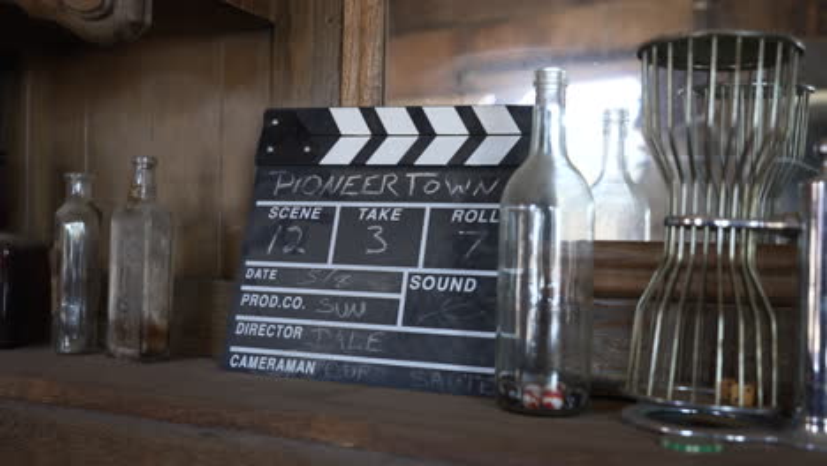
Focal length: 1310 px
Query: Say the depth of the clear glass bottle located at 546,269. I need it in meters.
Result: Approximately 1.118 meters.
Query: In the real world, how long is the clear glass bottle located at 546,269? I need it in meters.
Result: Approximately 0.295 meters.
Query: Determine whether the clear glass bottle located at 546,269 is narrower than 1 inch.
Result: No.
